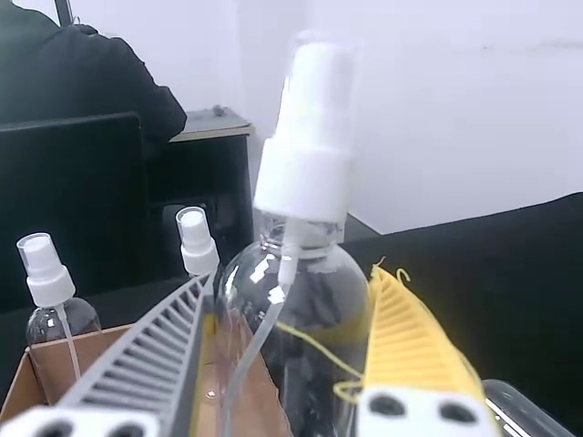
1. is the spot at pixel (198, 116) nearer to camera compared to the spot at pixel (407, 328)
(yes/no)
No
2. I'd like to know which is nearer the camera: the spot at pixel (285, 150) or the spot at pixel (76, 400).
Of the two, the spot at pixel (285, 150) and the spot at pixel (76, 400), the one nearest the camera is the spot at pixel (76, 400).
3. How far away does the spot at pixel (274, 173) sit from the point where this was shot in cm?
Measured from the camera, the spot at pixel (274, 173) is 10.7 cm away.
4. What's the depth to the spot at pixel (402, 158) in cm?
Relative to the camera, the spot at pixel (402, 158) sits at a depth of 100.5 cm.
5. What's the distance to the spot at pixel (508, 129) from the camera position in cm?
The depth at the spot at pixel (508, 129) is 73.0 cm.
6. The spot at pixel (76, 400) is how far from the spot at pixel (285, 150) in cm?
The 3D distance between the spot at pixel (285, 150) and the spot at pixel (76, 400) comes to 7.0 cm.
